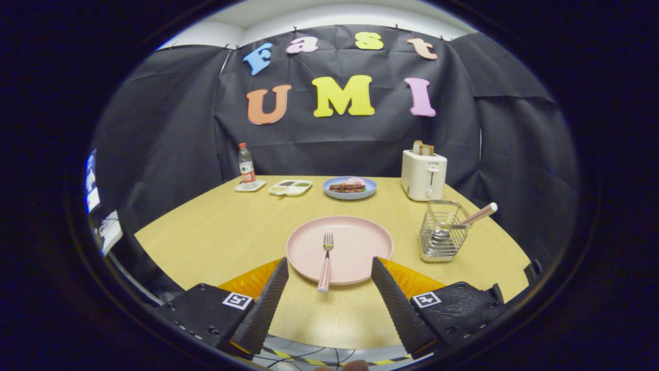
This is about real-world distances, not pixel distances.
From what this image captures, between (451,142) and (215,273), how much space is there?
1.21 meters

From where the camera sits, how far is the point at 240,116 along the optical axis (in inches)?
32.59

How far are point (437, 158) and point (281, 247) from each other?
53.6 cm

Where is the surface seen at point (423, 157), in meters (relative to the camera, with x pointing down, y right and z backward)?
(-0.113, 0.286, -0.466)

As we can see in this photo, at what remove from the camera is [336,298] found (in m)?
0.20

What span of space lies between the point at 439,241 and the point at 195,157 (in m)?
1.19

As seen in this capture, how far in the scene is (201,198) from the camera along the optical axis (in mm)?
551

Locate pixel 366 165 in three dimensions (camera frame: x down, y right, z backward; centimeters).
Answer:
(-14.5, 17.6, -89.3)

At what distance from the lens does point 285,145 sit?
89.5 centimetres

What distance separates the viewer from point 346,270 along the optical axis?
246mm

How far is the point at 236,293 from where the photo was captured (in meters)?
0.06

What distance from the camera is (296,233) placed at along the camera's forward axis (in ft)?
1.07

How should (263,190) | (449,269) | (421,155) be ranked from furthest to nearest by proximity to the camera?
1. (263,190)
2. (421,155)
3. (449,269)

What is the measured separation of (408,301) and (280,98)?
1073mm

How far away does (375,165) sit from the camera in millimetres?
887

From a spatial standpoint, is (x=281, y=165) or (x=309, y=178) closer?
(x=309, y=178)
